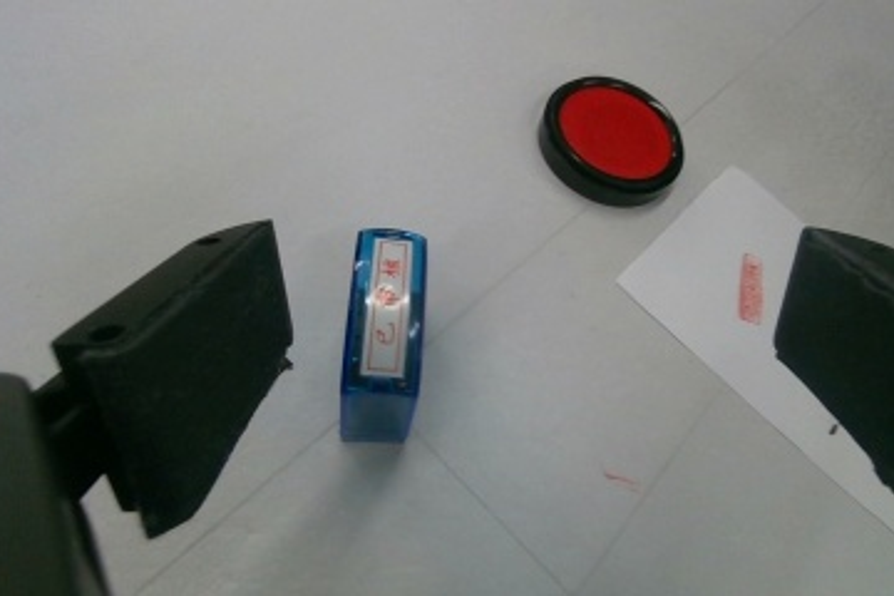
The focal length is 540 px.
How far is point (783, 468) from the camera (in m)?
0.206
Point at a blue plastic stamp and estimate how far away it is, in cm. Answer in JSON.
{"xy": [388, 279], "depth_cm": 13.8}
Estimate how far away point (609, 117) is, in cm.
25.1
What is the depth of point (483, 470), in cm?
17.9
